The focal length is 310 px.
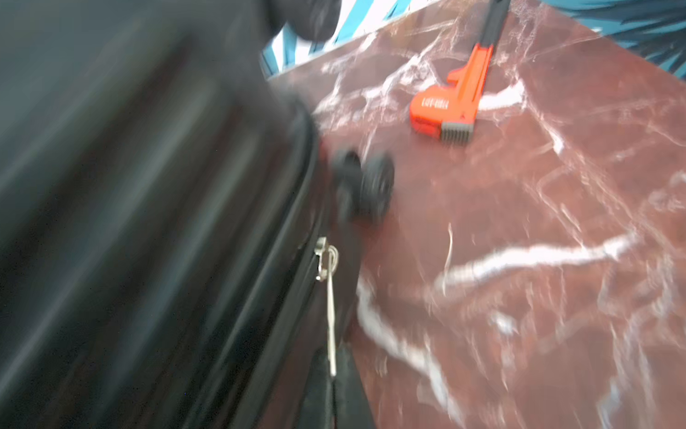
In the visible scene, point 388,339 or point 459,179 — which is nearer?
point 388,339

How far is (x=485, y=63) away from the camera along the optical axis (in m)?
0.302

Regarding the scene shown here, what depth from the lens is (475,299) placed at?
0.219 meters

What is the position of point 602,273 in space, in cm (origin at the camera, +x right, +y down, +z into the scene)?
(16.6, 3.4, 20.8)

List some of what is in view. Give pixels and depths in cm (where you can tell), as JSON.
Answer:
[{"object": "little wheels", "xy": [367, 189]}, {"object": "orange wrench", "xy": [456, 101], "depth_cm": 28.1}]

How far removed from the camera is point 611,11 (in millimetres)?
334

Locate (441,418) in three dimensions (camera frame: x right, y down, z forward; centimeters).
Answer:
(5.7, 11.0, 19.3)

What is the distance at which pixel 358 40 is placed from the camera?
0.405m

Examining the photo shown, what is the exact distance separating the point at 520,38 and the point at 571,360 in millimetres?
298

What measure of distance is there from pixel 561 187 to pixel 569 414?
141mm

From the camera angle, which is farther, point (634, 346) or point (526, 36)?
point (526, 36)

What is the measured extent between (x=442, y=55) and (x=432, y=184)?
170mm

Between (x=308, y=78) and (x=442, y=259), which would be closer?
(x=442, y=259)

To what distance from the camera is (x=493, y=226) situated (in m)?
0.239

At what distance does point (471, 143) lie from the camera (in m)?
0.280

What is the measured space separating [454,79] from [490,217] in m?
0.140

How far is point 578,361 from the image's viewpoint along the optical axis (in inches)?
7.51

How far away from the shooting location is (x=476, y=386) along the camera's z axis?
0.197 meters
